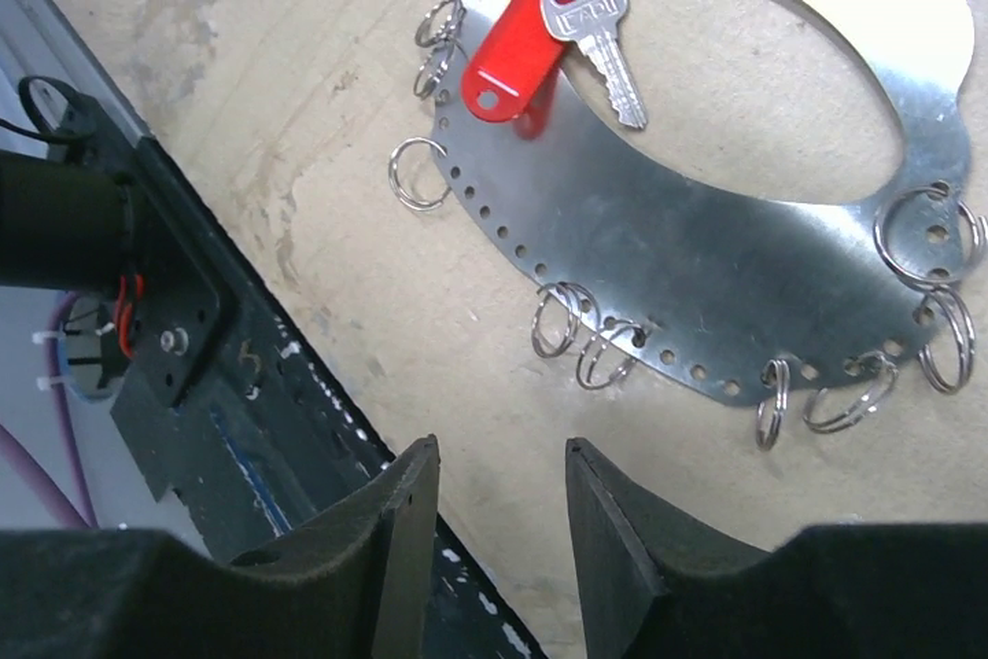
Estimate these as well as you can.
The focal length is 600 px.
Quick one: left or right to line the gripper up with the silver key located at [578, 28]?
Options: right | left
right
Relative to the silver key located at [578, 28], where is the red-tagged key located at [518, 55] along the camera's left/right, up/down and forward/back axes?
19 millimeters left, 9 millimeters down, 2 millimeters back
